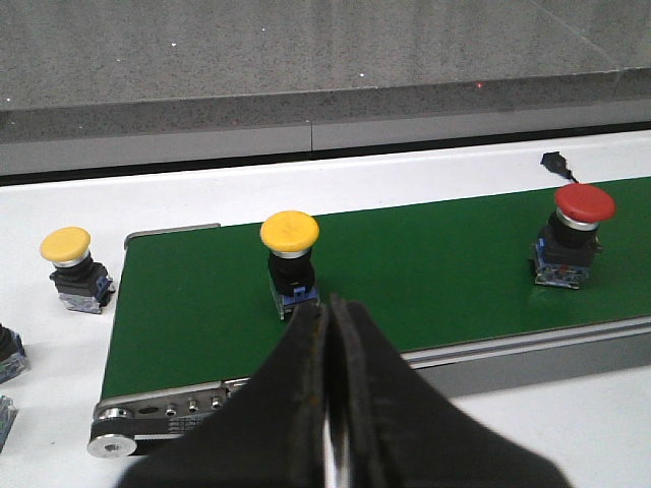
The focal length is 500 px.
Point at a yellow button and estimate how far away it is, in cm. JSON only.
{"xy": [290, 231], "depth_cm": 31.4}
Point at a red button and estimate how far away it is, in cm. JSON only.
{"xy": [582, 202], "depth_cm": 34.5}
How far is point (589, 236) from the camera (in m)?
0.348
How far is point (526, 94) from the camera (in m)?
0.600
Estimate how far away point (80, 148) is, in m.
0.576
